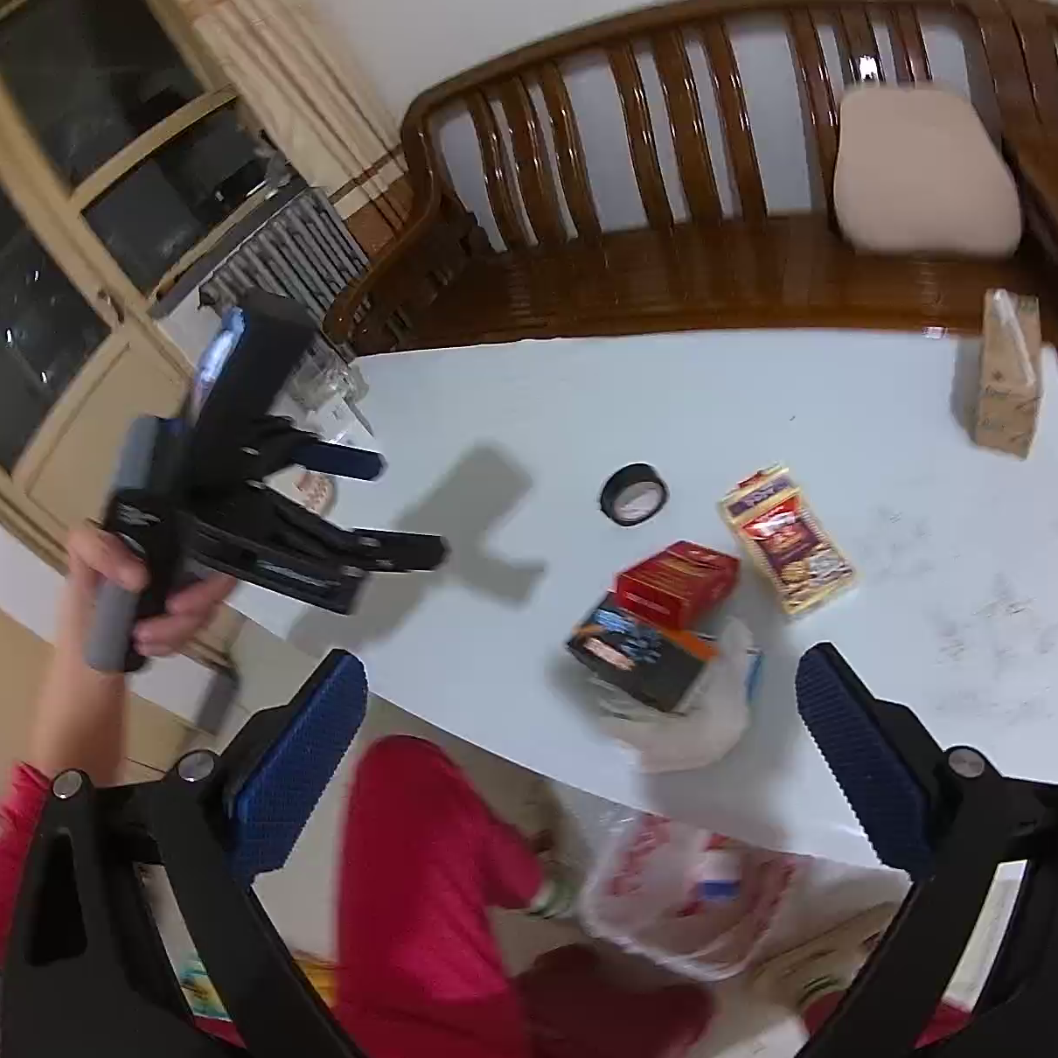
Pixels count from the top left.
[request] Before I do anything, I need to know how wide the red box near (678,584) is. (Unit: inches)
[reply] 2.5in
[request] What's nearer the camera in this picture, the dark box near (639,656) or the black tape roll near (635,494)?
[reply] the dark box
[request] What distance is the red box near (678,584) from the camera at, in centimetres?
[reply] 35.0cm
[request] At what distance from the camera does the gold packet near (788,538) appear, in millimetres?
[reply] 380mm
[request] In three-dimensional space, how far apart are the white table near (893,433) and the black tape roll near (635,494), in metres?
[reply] 0.237m
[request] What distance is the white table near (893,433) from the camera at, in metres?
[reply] 0.416m
